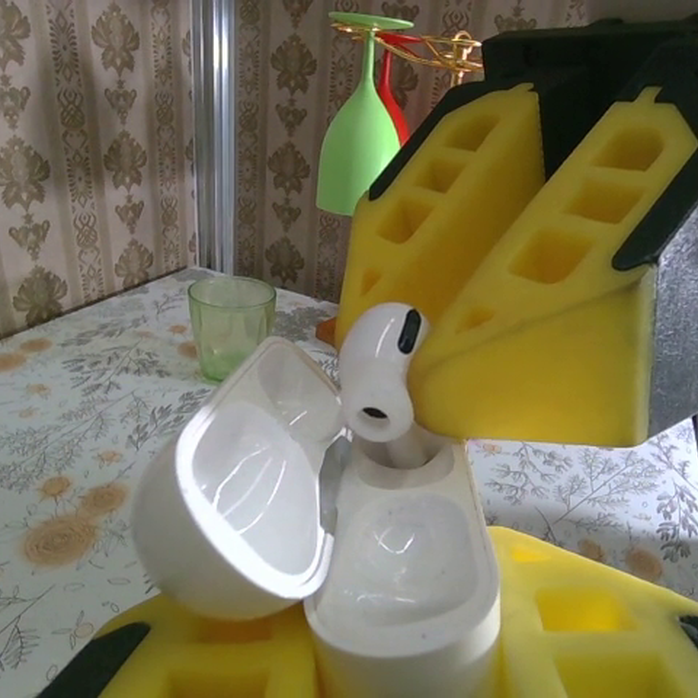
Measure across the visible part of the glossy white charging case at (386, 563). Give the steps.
True size ~ 3.9 cm
Edge pixels: (180, 434), (498, 634)
Size in pixels = sqrt((498 - 180)**2 + (634 - 434)**2) = 376 px
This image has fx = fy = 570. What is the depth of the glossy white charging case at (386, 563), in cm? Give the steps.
Depth = focal length * true size / size in pixels = 570 * 3.9 / 376 = 5.9 cm
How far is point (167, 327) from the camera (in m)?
0.661
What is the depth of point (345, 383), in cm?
8.6
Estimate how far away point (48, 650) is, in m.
0.305
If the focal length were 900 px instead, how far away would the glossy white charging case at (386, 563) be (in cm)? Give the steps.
Depth = focal length * true size / size in pixels = 900 * 3.9 / 376 = 9.3 cm
